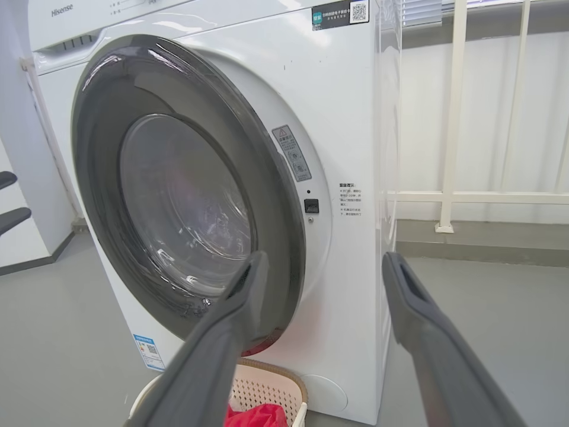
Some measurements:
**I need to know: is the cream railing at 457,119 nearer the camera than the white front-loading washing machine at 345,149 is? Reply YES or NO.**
NO

